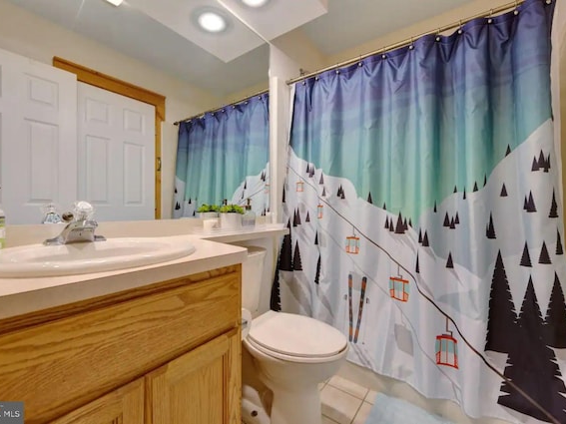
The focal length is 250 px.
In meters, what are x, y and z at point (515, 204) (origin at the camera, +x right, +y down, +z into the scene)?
(1.03, -0.04, 1.17)

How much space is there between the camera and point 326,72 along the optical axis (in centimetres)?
163

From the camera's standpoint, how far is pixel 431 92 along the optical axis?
132 cm

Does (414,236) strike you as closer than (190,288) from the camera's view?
No

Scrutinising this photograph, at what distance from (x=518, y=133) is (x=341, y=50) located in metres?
1.39

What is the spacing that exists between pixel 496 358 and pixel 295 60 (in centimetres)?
207

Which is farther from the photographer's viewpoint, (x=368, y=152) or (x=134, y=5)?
(x=368, y=152)

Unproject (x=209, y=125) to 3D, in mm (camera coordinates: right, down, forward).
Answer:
(-426, -496, 1434)

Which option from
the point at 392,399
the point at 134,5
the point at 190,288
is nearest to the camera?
the point at 190,288

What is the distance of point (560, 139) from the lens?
3.66ft

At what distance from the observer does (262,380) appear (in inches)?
46.4

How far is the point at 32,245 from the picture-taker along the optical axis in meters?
0.76

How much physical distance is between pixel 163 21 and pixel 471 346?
2.12 metres

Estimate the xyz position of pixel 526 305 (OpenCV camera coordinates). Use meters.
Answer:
(1.05, 0.41, 1.14)

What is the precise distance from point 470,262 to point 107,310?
1456 mm

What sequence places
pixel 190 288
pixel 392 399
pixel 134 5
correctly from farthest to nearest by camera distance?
1. pixel 392 399
2. pixel 134 5
3. pixel 190 288

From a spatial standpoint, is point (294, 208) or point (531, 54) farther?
point (294, 208)

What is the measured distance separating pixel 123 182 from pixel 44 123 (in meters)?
0.31

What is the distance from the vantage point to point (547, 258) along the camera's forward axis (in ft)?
3.58

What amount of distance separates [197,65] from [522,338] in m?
2.01

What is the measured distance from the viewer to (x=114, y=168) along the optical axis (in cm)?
102

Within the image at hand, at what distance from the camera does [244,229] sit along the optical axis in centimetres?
134

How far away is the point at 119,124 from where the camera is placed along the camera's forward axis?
1.04m
